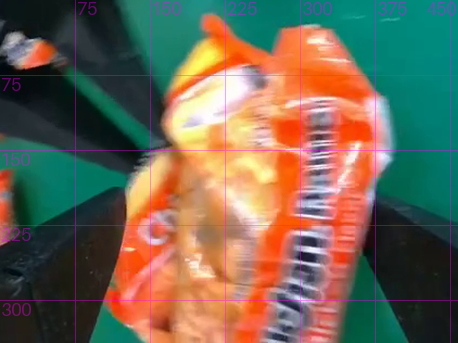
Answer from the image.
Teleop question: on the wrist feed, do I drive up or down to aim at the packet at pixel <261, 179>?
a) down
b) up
b
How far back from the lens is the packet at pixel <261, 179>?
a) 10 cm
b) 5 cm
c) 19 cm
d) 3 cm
a
